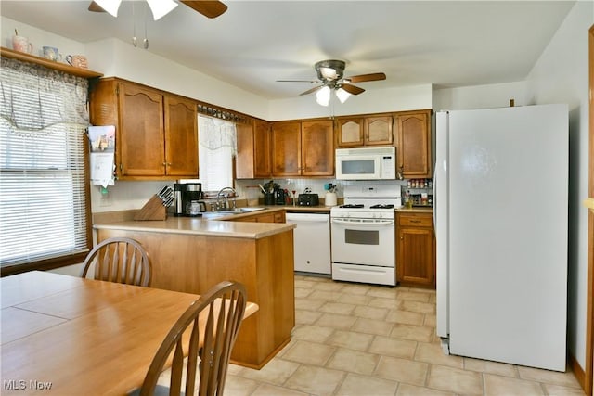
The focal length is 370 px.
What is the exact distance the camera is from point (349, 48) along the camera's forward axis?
10.3 feet

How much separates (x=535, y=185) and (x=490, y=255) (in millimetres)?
532

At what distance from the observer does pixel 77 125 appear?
286 centimetres

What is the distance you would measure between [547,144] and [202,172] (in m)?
3.32

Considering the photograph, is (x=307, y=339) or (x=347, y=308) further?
(x=347, y=308)

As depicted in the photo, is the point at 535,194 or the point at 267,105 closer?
the point at 535,194

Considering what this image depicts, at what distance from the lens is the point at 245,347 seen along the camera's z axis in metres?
2.48

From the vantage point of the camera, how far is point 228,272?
2.49 meters

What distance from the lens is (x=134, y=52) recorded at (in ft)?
10.1

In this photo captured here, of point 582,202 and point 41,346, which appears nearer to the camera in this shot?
point 41,346

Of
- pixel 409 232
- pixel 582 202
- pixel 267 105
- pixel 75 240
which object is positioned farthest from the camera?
pixel 267 105

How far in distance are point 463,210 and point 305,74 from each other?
86.8 inches

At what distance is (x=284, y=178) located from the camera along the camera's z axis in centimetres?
530

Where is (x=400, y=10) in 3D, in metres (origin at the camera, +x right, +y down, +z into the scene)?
(0.69, -1.26, 2.48)

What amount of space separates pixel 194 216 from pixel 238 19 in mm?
1844

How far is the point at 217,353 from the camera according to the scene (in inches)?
42.9

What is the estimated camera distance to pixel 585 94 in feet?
7.27

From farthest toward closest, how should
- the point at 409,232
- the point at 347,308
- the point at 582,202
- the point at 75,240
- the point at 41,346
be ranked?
the point at 409,232 > the point at 347,308 > the point at 75,240 > the point at 582,202 > the point at 41,346

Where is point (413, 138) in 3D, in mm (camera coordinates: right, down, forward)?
(1411, -720, 4488)

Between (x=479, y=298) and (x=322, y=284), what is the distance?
2165mm

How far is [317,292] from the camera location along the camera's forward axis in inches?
162

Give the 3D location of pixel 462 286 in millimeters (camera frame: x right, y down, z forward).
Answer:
(1150, 612, 2572)

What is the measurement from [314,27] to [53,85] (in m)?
1.93
